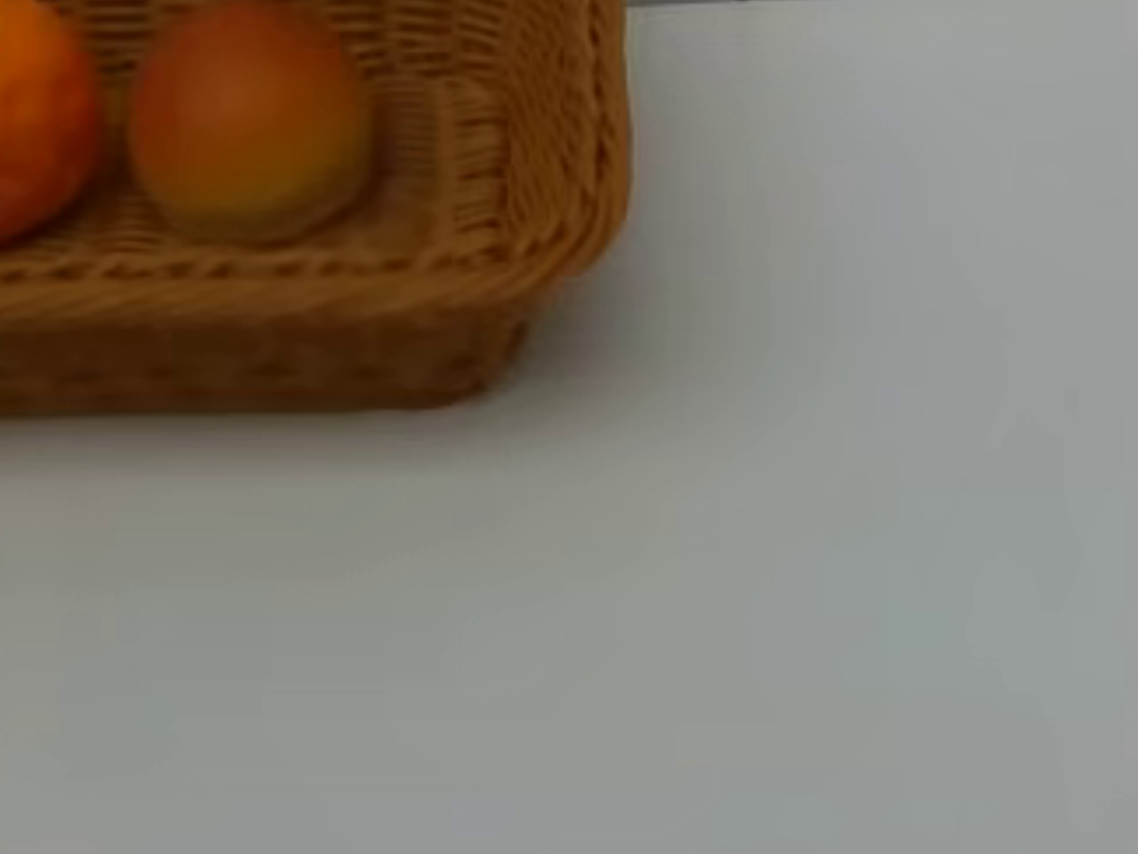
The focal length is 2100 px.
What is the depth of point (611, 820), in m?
0.466
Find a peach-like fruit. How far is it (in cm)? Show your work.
Pixel: (257, 117)
Edges: (127, 120), (379, 120)
Apparent span = 379 − 127 = 252 px
Real span ≈ 7.0 cm
Distance from the camera = focal length × real span / apparent span = 2100 × 7.0 / 252 = 58.3 cm
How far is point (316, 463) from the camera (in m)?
0.552
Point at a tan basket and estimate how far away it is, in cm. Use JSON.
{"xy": [29, 358], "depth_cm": 53.4}
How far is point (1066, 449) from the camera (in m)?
0.536
